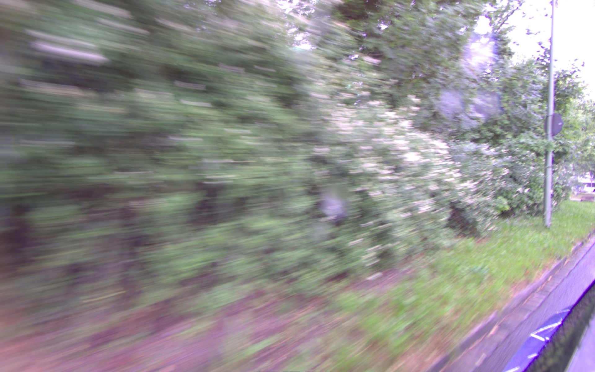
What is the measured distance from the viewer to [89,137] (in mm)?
2051

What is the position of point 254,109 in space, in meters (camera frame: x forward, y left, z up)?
(2.55, 0.33, 0.58)

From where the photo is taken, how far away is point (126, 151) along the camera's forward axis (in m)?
2.30

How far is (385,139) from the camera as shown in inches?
158

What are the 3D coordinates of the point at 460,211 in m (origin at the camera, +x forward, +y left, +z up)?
(6.59, -3.59, -0.59)

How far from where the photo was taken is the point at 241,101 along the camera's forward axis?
2.60 meters

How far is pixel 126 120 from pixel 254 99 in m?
0.98

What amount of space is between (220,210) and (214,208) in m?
0.07

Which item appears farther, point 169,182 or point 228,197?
point 228,197

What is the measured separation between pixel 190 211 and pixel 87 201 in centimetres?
73

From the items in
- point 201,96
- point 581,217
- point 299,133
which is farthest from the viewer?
point 581,217

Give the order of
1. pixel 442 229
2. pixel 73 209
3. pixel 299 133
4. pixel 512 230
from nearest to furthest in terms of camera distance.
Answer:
pixel 73 209, pixel 299 133, pixel 442 229, pixel 512 230

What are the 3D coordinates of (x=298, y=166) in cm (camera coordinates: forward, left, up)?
(326, -5, 16)

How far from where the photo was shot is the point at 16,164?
1758mm

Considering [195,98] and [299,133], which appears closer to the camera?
[195,98]

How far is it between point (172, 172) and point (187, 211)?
1.88 ft

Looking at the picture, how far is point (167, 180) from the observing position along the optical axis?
6.82 feet

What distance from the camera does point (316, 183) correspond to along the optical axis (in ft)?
13.1

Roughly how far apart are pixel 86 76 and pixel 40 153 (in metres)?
0.60

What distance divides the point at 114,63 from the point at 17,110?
2.10ft

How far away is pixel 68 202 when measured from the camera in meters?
2.20

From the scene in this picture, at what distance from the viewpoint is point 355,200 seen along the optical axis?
12.1ft

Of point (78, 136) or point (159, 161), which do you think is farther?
point (159, 161)
